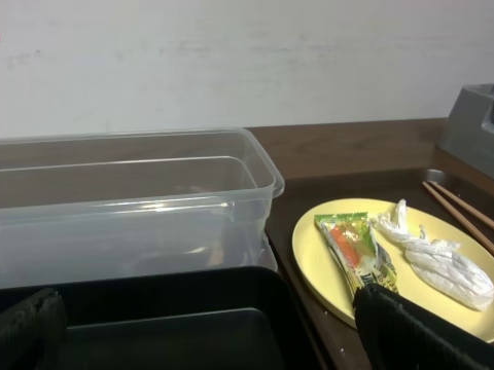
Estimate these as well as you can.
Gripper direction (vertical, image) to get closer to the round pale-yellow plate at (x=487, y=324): down.
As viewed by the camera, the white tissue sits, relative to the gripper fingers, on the right.
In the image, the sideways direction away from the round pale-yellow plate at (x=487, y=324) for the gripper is left.
